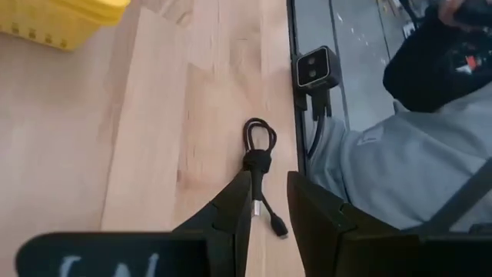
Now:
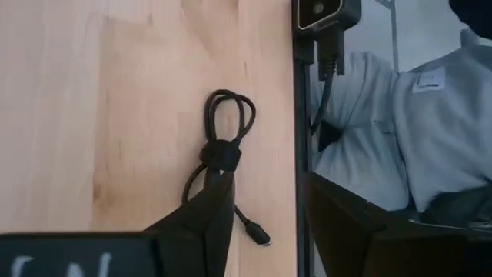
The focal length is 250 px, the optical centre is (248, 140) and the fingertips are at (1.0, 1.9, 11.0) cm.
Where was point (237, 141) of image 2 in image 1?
[269, 151]
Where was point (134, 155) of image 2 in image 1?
[202, 154]
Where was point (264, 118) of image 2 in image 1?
[279, 143]
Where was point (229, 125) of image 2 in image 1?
[258, 144]
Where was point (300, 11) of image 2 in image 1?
[299, 75]
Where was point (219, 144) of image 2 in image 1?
[254, 153]
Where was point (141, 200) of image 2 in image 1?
[205, 187]
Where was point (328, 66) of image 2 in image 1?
[320, 110]
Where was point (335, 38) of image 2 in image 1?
[325, 93]
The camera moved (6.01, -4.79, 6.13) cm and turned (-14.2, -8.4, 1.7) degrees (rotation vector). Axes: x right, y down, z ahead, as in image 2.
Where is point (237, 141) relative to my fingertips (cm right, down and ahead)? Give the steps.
In image 1: (269, 151)
Lens distortion: small
Corrected for the turn = (269, 151) rotated by (14.2, 8.4, -1.7) degrees = (307, 86)
Shift in x = 307 - 237 = 70 px
Pixels from centre = 307 - 248 = 59 px
Depth = (focal length * move right - pixels from centre * move ahead) / shift = (250 * 6.01 - 59 * 6.13) / 70 = (1502.5 - 361.67) / 70 = 1140.83 / 70 = 16.3 cm
Right of the camera = (x - centre x) * depth / focal length = (237 - 248) * 16.3 / 250 = -0.7 cm
Down from the camera = (y - centre y) * depth / focal length = (141 - 140) * 16.3 / 250 = 0.1 cm
Offset = (right, down, depth) - fingertips = (-0.7, 0.1, 16.3) - (1.0, 1.9, 11.0) = (-1.7, -1.8, 5.3) cm
Between the fingers? no
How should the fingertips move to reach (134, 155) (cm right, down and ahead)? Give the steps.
In image 1: (202, 154)
Lens distortion: small
Corrected for the turn = (202, 154) rotated by (14.2, 8.4, -1.7) degrees = (238, 92)
Shift in x = 238 - 134 = 104 px
Pixels from centre = 238 - 248 = -10 px
Depth = (focal length * move right - pixels from centre * move ahead) / shift = (250 * 6.01 - (-10) * 6.13) / 104 = (1502.5 - (-61.3)) / 104 = 1563.8 / 104 = 15.0 cm
Right of the camera = (x - centre x) * depth / focal length = (134 - 248) * 15.0 / 250 = -6.8 cm
Down from the camera = (y - centre y) * depth / focal length = (155 - 140) * 15.0 / 250 = 0.9 cm
Offset = (right, down, depth) - fingertips = (-6.8, 0.9, 15.0) - (1.0, 1.9, 11.0) = (-7.8, -1.0, 4.0) cm
Between the fingers? no
